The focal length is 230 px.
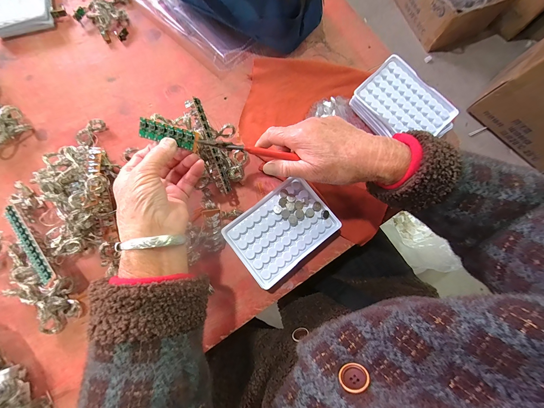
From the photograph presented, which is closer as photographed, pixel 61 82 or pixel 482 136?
pixel 61 82

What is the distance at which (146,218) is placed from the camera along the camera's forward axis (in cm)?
20.3

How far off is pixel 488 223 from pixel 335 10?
16.12 inches

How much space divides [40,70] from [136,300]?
1.424ft

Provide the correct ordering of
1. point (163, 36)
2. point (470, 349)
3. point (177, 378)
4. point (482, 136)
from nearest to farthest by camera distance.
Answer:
point (470, 349) < point (177, 378) < point (163, 36) < point (482, 136)

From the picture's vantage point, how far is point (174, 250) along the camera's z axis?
0.22 m

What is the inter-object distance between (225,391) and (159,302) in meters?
0.27

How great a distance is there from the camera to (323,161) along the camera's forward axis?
0.24 m

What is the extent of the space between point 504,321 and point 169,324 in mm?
239

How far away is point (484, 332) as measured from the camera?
158 mm

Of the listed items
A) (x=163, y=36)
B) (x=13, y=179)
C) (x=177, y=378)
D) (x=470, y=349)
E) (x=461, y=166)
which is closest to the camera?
(x=470, y=349)

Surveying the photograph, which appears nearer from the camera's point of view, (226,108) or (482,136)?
(226,108)

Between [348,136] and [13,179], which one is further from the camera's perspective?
[13,179]

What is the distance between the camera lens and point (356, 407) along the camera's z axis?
0.549ft

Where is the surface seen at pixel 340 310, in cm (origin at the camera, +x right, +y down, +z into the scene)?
(9.5, 14.7, 32.3)

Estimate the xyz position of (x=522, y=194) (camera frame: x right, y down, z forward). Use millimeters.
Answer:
(251, -9, 234)

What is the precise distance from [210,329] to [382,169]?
284 mm

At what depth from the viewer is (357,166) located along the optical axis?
9.34 inches

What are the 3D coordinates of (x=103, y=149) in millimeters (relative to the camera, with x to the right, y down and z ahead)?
(-246, -80, 340)

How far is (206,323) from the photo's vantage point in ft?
1.00

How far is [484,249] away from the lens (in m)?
0.26

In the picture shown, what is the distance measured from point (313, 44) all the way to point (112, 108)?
33.9 centimetres

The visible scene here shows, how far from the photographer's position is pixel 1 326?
0.30 m
